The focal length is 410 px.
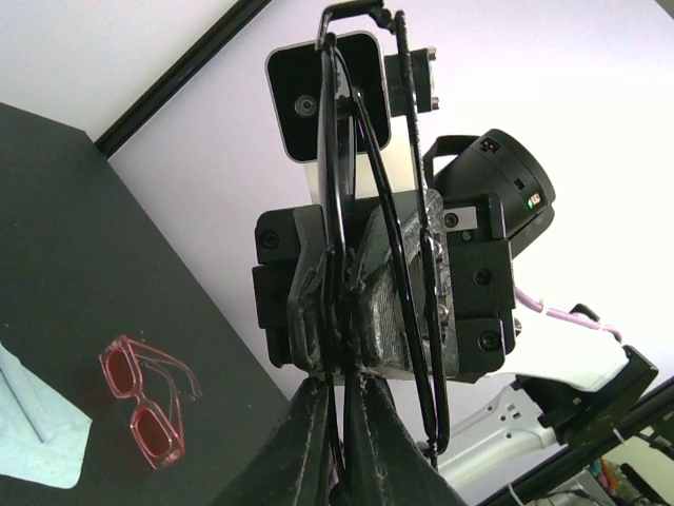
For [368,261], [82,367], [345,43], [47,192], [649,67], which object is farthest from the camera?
[649,67]

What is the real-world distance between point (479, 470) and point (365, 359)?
0.432 meters

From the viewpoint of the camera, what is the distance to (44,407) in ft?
1.218

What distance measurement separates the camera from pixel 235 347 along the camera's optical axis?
2.392 ft

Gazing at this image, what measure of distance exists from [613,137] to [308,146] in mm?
767

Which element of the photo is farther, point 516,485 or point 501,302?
point 516,485

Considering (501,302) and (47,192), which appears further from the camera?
(47,192)

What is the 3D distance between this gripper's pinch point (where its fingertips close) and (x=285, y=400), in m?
0.708

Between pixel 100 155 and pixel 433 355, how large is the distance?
862 mm

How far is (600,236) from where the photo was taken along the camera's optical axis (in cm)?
73.1

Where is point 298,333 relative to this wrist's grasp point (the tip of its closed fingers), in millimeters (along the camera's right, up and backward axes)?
(-9, 17, 11)

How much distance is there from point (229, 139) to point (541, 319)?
27.05 inches

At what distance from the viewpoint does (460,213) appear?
0.163 meters

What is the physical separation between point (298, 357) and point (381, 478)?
0.119 feet

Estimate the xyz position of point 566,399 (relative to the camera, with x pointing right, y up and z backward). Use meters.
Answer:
(0.234, -0.147, -0.421)

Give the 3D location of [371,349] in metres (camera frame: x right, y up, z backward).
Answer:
(0.007, -0.018, -0.082)

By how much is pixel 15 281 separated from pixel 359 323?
50.0cm

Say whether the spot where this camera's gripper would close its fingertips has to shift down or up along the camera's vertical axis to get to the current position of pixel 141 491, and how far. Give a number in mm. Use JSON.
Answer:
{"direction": "down", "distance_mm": 196}

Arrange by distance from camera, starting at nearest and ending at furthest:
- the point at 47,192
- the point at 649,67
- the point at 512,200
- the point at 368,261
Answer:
the point at 368,261 < the point at 512,200 < the point at 47,192 < the point at 649,67

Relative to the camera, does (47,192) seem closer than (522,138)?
Yes

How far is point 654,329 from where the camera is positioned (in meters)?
0.728

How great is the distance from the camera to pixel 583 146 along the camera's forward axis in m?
0.728

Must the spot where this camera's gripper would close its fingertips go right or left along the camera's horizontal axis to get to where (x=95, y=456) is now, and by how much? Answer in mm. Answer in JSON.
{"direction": "left", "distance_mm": 228}

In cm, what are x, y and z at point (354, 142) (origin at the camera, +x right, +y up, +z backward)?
(0.5, 3.6, -13.1)

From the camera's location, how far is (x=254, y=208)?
2.699ft

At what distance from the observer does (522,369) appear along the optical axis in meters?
0.342

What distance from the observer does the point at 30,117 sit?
2.210 ft
